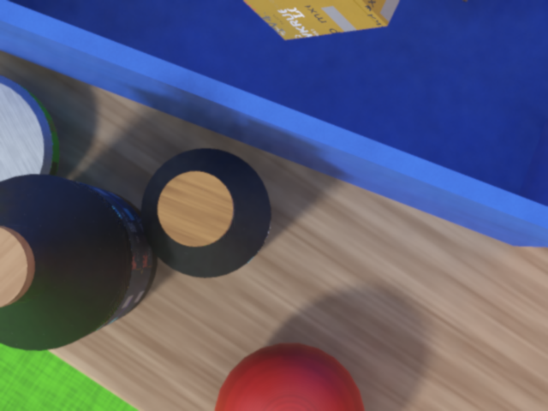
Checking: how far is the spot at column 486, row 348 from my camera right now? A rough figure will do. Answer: 0.83 m
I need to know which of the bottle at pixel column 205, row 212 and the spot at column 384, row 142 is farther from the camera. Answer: The spot at column 384, row 142
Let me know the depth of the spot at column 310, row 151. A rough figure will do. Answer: 0.70 m
